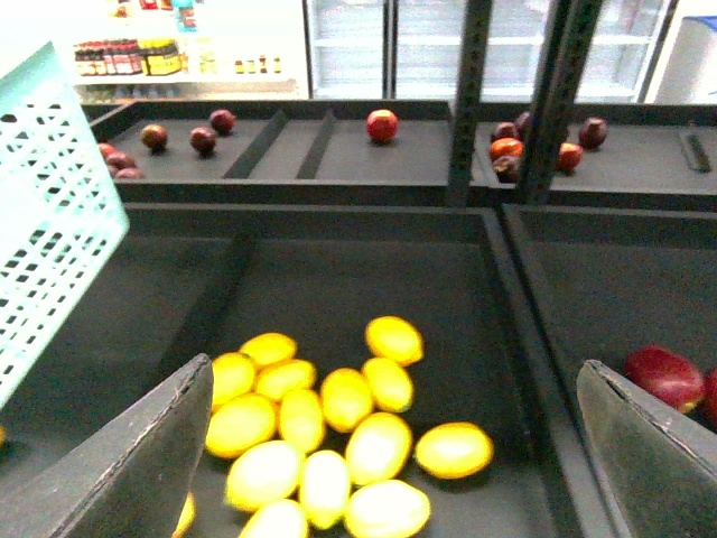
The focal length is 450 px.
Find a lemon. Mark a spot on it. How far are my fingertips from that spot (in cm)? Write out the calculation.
Where the fingertips would meet: pixel (393, 374), depth ≈ 10.0 cm
Lemon: pixel (456, 448), depth ≈ 48.8 cm
Ahead = object depth − fingertip depth = 48.8 − 10.0 = 38.8 cm
Right of the fingertips ≈ 9.9 cm
Down from the fingertips ≈ 16.9 cm
Total distance = √(ahead² + right² + down²) = √(38.8² + 9.9² + 16.9²) = 43.5 cm
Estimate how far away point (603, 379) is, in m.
0.09
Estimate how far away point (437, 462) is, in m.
0.49
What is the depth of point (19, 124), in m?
0.33
